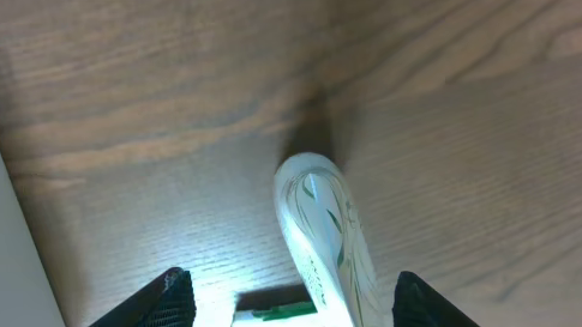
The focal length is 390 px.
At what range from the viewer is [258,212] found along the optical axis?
30.1cm

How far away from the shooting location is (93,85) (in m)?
0.287

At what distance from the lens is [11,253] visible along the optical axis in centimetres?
27.4

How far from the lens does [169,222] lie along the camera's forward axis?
0.301m

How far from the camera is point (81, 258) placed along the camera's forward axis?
0.995ft

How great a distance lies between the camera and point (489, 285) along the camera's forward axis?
0.312 m

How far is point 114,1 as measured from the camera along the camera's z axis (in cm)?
28.0

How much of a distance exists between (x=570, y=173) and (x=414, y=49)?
156 millimetres

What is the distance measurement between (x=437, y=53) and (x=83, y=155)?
0.277 metres

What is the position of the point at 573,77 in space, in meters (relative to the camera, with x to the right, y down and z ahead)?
(0.213, -0.065, 0.292)

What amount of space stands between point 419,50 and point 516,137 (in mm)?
100

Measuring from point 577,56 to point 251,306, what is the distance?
1.032 feet

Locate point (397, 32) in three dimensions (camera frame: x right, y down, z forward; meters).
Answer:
(0.079, -0.096, 0.286)

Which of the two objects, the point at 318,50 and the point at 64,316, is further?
the point at 64,316

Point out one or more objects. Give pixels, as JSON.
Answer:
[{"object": "tube", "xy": [330, 244]}]

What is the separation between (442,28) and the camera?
28.6 centimetres
